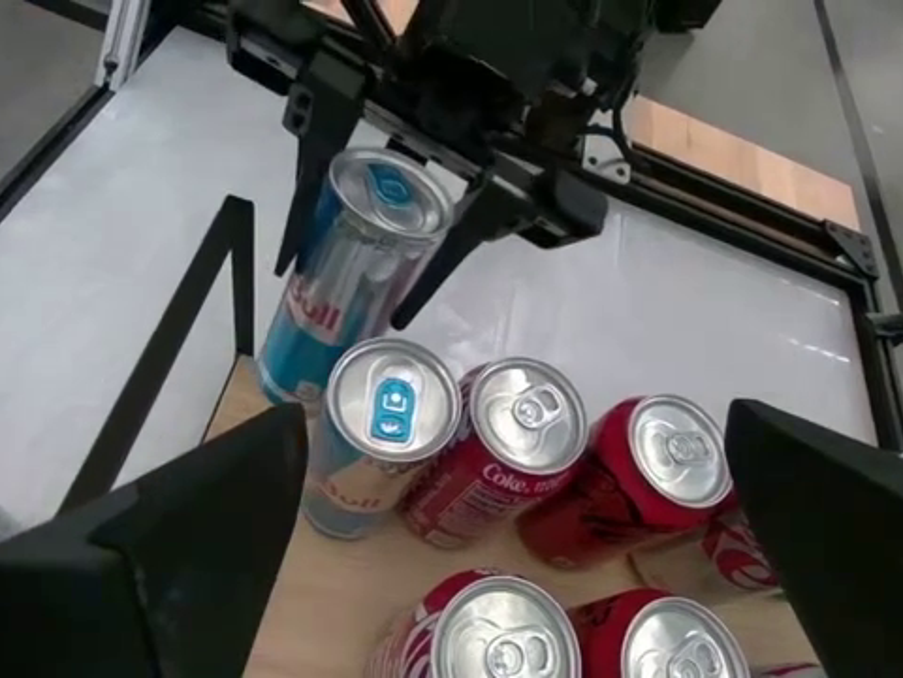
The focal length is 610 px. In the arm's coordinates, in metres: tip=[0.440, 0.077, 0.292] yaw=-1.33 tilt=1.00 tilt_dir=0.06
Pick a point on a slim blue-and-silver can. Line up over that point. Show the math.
Slim blue-and-silver can: pixel (354, 255)
Going straight down, the gripper lands at: (350, 650)
Gap right in the picture ≈ -0.030 m
Gap up in the picture ≈ 0.112 m
Picture right, in the arm's axes = (cos(yaw), sin(yaw)) = (cos(-1.33), sin(-1.33)) = (0.238, -0.971)
Picture up, in the arm's axes = (-sin(yaw), cos(yaw)) = (0.971, 0.238)
Move = gap right × picture right + gap up × picture up = -0.030 × (0.238, -0.971) + 0.112 × (0.971, 0.238) = (0.102, 0.056) m
Target = tip + move = (0.440, 0.077) + (0.102, 0.056) = (0.542, 0.133) m
Length of the move = √(0.102² + 0.056²) = 0.116 m
Already lined up (within 0.02 m)? 0.116 ≥ 0.02, so no
